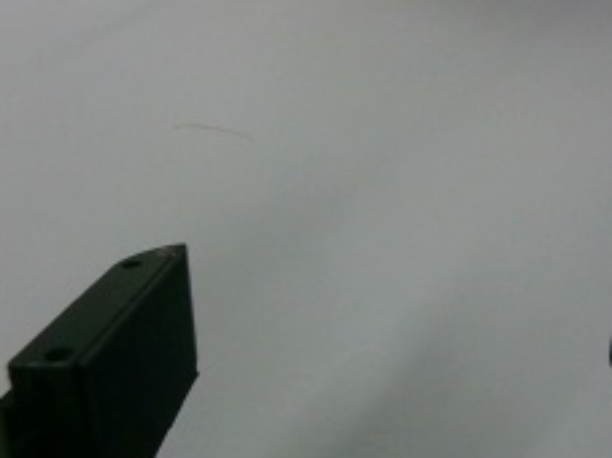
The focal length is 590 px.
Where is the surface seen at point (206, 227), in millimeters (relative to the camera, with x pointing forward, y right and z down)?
(198, -32, 0)

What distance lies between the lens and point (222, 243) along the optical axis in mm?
194

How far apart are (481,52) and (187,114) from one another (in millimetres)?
121

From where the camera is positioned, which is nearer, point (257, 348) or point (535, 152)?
point (257, 348)

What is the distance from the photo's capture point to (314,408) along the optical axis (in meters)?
0.160

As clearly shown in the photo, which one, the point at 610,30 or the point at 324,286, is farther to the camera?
the point at 610,30

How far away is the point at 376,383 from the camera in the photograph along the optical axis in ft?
0.533

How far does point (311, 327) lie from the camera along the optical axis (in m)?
0.174

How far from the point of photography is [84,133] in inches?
8.97

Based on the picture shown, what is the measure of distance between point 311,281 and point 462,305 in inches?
1.85

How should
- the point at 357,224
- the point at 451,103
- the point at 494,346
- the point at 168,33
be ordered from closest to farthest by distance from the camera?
the point at 494,346
the point at 357,224
the point at 451,103
the point at 168,33

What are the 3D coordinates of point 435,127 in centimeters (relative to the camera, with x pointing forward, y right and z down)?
(21.5, 4.9, -3.8)

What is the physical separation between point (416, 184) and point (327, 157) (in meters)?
0.034

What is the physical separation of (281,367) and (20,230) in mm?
103

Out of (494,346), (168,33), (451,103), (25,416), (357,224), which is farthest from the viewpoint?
(168,33)

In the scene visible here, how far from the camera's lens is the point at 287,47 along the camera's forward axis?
24.8cm

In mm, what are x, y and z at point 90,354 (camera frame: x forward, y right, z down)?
(70, -25, 15)

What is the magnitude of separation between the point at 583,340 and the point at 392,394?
0.059 meters

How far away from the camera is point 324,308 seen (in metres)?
0.177

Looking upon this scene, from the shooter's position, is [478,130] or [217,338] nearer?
[217,338]

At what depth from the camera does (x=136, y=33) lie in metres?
0.260

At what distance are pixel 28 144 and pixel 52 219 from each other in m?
0.039

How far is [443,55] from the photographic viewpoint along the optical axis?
238 mm
